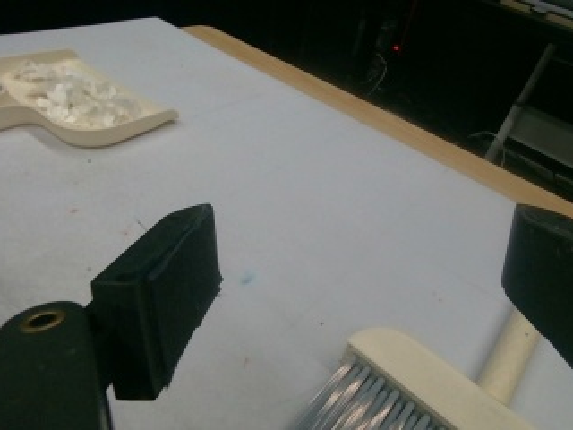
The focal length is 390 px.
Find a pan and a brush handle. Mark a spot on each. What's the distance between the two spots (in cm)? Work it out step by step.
Pan: at (58, 95), depth ≈ 36.1 cm
Brush handle: at (500, 377), depth ≈ 24.9 cm
Gap in the image plane ≈ 42.3 cm
Depth gap = 36.1 - 24.9 = 11.2 cm
Straight-line distance = √(gap in the image plane² + depth gap²) = √(42.3² + 11.2²) = 43.8 cm
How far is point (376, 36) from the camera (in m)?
1.885
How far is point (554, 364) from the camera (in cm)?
26.5
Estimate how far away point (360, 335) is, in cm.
22.5
